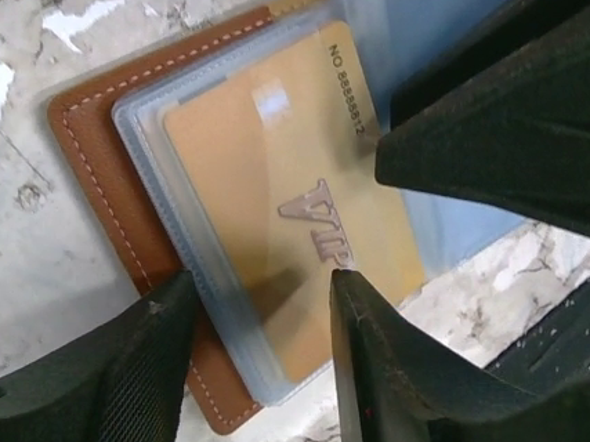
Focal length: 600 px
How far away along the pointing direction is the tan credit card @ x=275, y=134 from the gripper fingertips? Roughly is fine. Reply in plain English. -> In the pointing direction, the distance still to close between the jaws and the tan credit card @ x=275, y=134 is 1 inch.
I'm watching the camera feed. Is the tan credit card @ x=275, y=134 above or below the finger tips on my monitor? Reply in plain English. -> In the photo, the tan credit card @ x=275, y=134 is above the finger tips.
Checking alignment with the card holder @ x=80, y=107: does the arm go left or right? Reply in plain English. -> Compared with the jaws, the card holder @ x=80, y=107 is off to the left.
